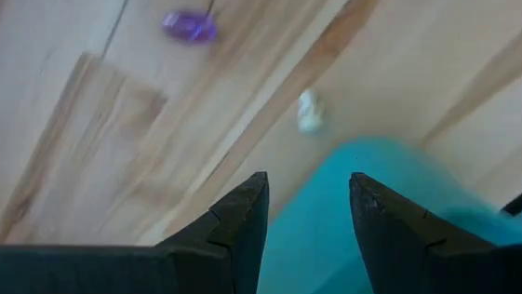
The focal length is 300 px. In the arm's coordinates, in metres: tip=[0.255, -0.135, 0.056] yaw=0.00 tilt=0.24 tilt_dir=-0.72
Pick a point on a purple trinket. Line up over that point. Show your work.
Purple trinket: pixel (188, 25)
Where the gripper would land: (279, 107)
Offset right in the image ≈ -0.043 m
Offset up in the image ≈ 0.047 m
Image right, in the arm's axes = (cos(yaw), sin(yaw)) = (cos(0.00), sin(0.00)) = (1.000, 0.000)
Image up, in the arm's axes = (-sin(yaw), cos(yaw)) = (0.000, 1.000)
Move = offset right * image right + offset up * image up = -0.043 * (1.000, 0.000) + 0.047 * (0.000, 1.000) = (-0.043, 0.047) m
Goal = tip + move = (0.255, -0.135) + (-0.043, 0.047) = (0.212, -0.088) m
Length of the move = sqrt((-0.043)^2 + 0.047^2) = 0.064 m
Already lined up (within 0.02 m)? 0.064 >= 0.02, so no
